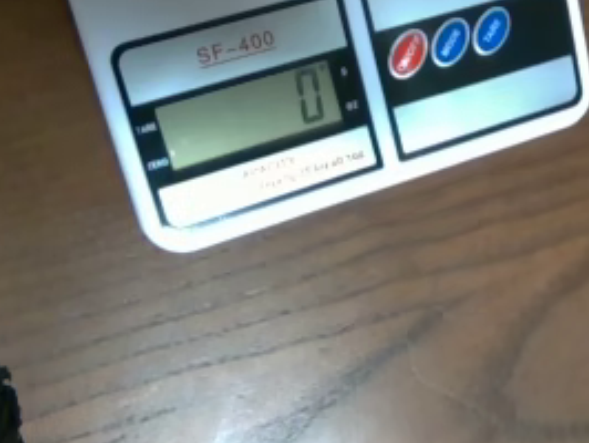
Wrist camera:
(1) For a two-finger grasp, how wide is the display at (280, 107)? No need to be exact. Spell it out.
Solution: eighteen millimetres
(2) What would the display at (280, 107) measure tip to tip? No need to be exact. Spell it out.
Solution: fifty-one millimetres
